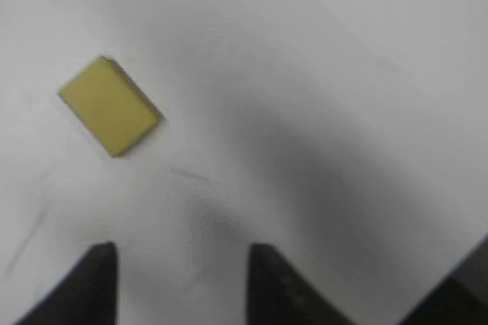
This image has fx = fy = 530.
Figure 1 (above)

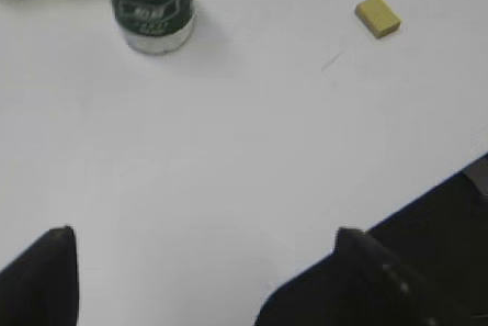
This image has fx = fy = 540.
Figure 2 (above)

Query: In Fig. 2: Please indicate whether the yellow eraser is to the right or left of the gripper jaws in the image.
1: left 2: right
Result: 2
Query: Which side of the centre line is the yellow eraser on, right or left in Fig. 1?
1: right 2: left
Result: 2
